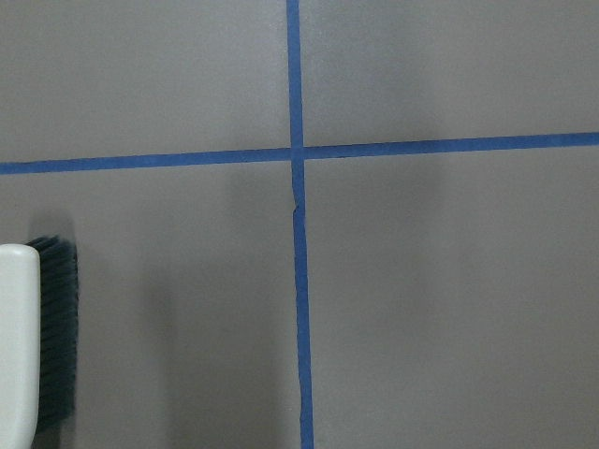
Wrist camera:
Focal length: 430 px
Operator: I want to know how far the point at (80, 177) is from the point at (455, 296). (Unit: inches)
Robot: about 12.4 inches
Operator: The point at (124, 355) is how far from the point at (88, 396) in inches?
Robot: about 1.7 inches
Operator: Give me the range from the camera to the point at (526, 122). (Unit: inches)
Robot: about 13.2 inches
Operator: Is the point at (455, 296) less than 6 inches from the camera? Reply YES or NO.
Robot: NO
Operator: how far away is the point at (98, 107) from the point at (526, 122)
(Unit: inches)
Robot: about 13.5 inches
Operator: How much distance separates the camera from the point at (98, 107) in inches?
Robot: about 14.1 inches
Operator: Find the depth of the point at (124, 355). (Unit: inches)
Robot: about 13.7 inches
